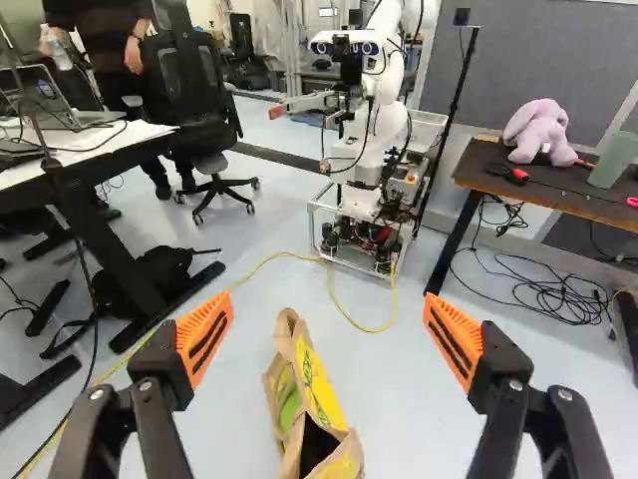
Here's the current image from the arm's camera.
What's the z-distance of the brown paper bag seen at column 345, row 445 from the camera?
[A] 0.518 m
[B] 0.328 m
[A] 0.518 m
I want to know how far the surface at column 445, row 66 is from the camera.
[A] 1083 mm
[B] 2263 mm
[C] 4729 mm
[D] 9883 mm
[A] 1083 mm
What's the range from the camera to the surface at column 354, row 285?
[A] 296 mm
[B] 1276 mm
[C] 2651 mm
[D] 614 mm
[B] 1276 mm
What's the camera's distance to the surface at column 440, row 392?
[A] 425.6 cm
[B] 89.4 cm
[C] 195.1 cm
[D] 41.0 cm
[B] 89.4 cm
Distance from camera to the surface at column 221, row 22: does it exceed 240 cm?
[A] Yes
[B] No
[A] Yes
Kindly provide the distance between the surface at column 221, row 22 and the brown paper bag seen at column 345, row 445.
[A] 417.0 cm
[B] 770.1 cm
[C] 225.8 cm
[B] 770.1 cm
